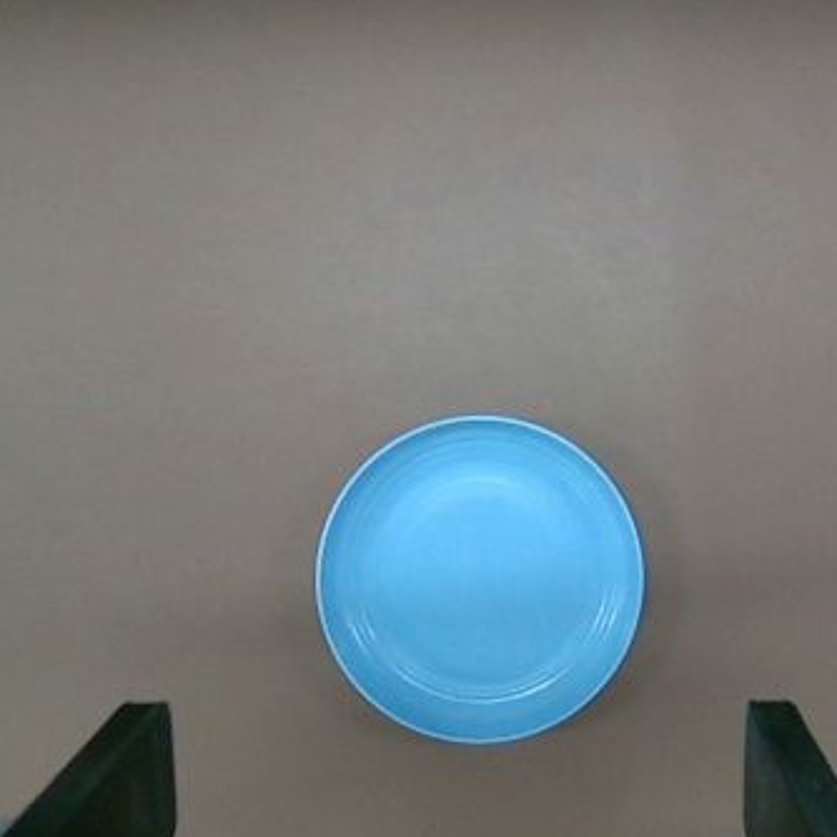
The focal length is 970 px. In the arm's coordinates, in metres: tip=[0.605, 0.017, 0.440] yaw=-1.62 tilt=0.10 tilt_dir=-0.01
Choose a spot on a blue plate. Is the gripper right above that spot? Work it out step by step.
Blue plate: at (479, 577)
Going straight down, the gripper lands at: (512, 460)
Offset right in the picture ~ -0.020 m
Offset up in the picture ~ -0.072 m
Picture right, in the arm's axes = (cos(yaw), sin(yaw)) = (cos(-1.62), sin(-1.62)) = (-0.049, -0.999)
Picture up, in the arm's axes = (-sin(yaw), cos(yaw)) = (0.999, -0.049)
Move = offset right * picture right + offset up * picture up = -0.020 * (-0.049, -0.999) + (-0.072) * (0.999, -0.049) = (-0.071, 0.024) m
Goal = tip + move = (0.605, 0.017) + (-0.071, 0.024) = (0.534, 0.041) m
Distance to move = sqrt((-0.071)**2 + 0.024**2) = 0.075 m
Lined up (within 0.02 m)? 0.075 >= 0.02, so no
